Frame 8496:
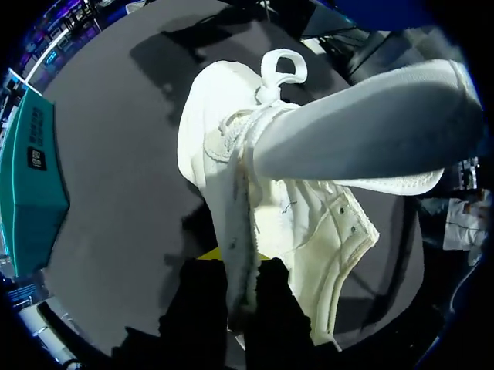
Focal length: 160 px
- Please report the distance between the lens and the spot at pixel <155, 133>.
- 207 millimetres.
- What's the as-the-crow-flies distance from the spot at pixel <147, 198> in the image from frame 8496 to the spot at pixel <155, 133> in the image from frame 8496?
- 95 millimetres.
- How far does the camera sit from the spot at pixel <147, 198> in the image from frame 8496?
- 198 millimetres.
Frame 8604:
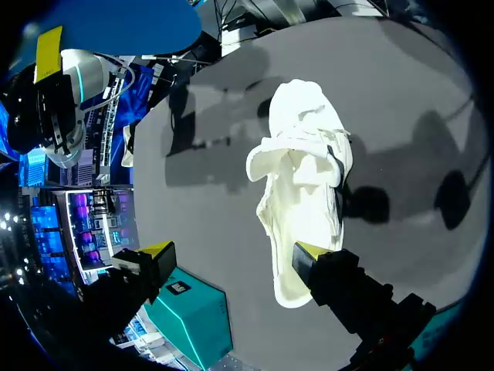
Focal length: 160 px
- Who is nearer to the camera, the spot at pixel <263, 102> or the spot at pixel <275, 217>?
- The spot at pixel <275, 217>.
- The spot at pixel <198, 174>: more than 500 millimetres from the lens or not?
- No.
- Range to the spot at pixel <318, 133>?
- 157 millimetres.
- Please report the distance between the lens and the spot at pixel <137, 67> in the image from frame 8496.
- 214 millimetres.
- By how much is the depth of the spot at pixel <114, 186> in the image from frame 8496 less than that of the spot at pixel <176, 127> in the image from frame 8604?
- 248 millimetres.
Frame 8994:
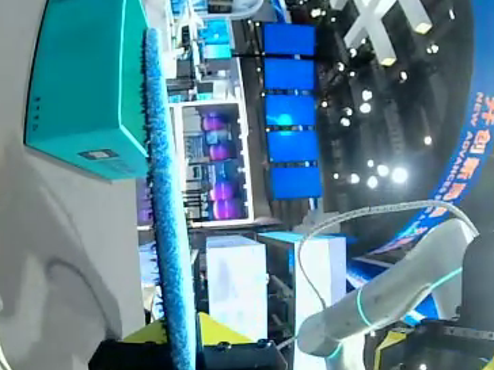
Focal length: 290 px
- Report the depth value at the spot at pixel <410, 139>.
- 4724 millimetres.
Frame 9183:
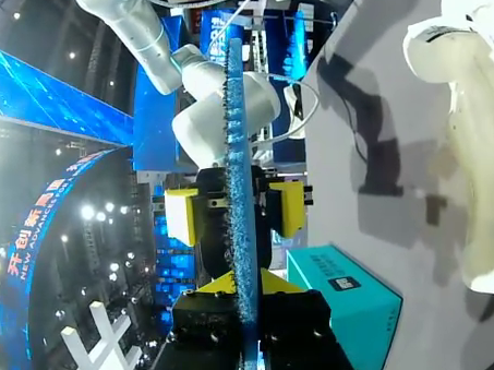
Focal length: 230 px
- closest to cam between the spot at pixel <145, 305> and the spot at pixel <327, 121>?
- The spot at pixel <327, 121>.
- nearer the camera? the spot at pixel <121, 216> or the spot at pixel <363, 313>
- The spot at pixel <363, 313>.
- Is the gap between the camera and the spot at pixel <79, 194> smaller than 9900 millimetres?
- Yes.
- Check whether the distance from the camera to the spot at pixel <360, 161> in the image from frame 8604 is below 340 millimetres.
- Yes.
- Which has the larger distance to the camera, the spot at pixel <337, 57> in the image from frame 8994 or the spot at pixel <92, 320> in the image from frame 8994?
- The spot at pixel <337, 57> in the image from frame 8994.
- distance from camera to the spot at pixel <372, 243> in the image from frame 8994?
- 5620 millimetres.
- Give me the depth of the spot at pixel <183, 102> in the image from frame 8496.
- 216 millimetres.
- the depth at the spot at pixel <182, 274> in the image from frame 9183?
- 6497 millimetres.
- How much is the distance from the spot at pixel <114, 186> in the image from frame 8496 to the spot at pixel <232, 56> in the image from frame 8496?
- 299 millimetres.
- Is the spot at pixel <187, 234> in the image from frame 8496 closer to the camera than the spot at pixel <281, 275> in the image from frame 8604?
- No.
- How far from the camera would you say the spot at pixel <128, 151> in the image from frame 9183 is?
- 5819 millimetres.
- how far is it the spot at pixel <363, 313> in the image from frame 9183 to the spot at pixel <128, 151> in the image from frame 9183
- 6654 millimetres.
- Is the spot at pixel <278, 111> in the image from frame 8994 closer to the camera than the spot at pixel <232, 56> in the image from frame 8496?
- No.
